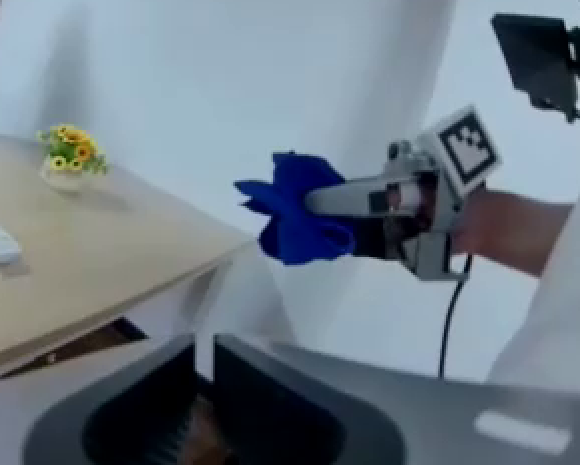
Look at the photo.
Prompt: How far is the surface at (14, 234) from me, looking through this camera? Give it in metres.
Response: The camera is 0.355 metres from the surface at (14, 234).

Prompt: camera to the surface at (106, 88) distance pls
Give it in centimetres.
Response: Depth: 113.1 centimetres.

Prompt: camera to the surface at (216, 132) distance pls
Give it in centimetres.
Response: 108.0 centimetres.

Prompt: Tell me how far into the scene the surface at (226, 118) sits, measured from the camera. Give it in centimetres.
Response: The surface at (226, 118) sits about 106.7 centimetres away.

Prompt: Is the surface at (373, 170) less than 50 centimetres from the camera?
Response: no

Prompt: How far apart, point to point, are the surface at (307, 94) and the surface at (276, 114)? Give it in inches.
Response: About 5.2 inches apart.

